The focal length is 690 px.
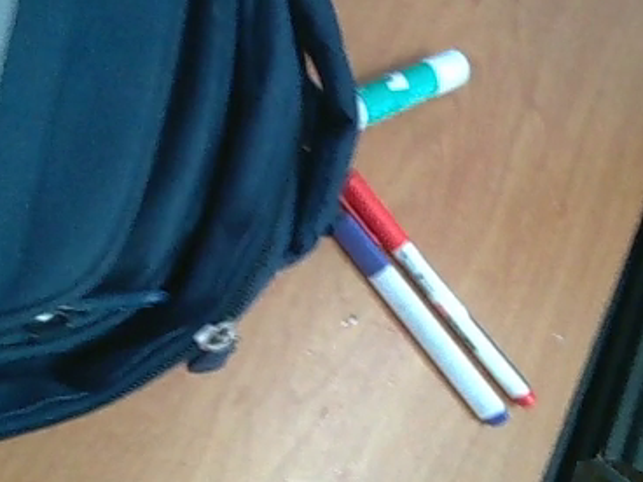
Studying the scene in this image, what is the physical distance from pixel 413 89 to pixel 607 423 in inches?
7.87

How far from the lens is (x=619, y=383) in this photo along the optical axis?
1.244 feet

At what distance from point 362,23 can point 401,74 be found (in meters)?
0.042

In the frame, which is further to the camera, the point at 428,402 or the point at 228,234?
the point at 428,402

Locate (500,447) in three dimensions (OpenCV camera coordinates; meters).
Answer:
(0.085, 0.099, 0.334)

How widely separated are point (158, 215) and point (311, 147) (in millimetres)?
70

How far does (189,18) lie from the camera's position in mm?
243

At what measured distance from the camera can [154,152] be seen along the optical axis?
227 millimetres

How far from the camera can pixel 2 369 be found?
204mm

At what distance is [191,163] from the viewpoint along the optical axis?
23.4 centimetres

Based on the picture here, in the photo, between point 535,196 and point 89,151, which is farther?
point 535,196

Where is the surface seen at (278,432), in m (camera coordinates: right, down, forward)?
(-0.018, 0.081, 0.286)

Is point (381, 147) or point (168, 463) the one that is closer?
point (168, 463)

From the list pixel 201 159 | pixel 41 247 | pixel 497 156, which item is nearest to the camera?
pixel 41 247

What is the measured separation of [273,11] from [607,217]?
24.2 cm

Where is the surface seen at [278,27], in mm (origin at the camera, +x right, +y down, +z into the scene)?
(-16, -78, 250)

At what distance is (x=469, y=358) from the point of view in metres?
0.337

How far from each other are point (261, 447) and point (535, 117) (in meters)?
0.240

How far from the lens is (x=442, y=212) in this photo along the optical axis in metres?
0.352

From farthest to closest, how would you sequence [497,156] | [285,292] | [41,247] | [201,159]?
[497,156] > [285,292] > [201,159] > [41,247]

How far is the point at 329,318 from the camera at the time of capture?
1.016 feet

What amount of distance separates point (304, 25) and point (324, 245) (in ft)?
0.322

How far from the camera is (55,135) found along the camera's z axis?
202 millimetres
